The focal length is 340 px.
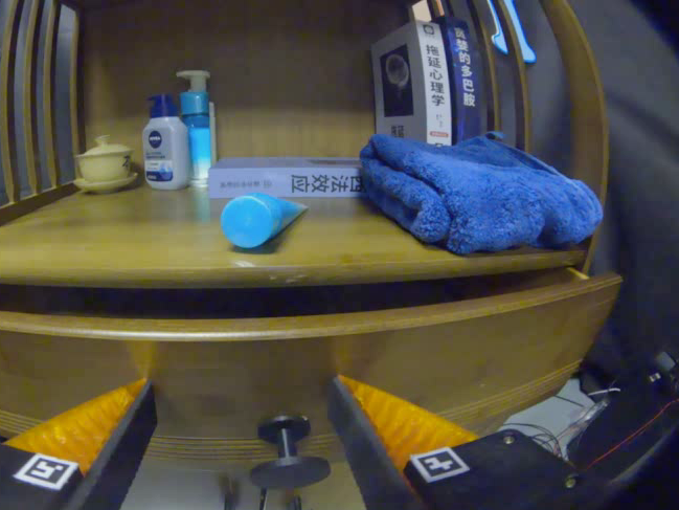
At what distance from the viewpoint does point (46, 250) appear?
0.161m

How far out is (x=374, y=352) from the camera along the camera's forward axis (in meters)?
0.142

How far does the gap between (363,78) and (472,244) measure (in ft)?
1.311

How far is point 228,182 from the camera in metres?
0.320

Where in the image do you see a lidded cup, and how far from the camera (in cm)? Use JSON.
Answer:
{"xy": [105, 161], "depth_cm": 32.5}

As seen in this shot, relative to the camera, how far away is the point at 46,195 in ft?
0.930

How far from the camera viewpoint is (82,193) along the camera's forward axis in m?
0.347

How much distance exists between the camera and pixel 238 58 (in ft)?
1.308

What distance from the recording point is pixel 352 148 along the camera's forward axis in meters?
0.499

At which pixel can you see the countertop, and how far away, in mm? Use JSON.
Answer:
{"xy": [152, 248], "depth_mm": 179}

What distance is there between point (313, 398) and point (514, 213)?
164 millimetres

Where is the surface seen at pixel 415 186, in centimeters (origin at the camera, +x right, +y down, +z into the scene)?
(5.2, -5.0, 21.8)

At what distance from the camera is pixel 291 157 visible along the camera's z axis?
47.9 centimetres

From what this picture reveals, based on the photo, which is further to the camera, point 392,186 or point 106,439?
point 392,186

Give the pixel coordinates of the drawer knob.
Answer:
[288, 452]

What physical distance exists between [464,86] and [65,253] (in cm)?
42.1

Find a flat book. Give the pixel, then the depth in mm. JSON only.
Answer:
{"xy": [288, 177], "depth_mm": 333}

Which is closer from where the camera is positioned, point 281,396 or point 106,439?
point 106,439

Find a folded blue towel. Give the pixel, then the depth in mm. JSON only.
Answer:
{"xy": [476, 191], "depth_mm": 190}

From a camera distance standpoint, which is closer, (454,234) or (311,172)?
(454,234)

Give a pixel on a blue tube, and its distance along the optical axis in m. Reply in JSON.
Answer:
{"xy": [258, 217], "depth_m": 0.176}

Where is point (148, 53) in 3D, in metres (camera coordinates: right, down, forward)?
(-0.248, -0.341, 0.355)

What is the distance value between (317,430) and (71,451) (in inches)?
4.60
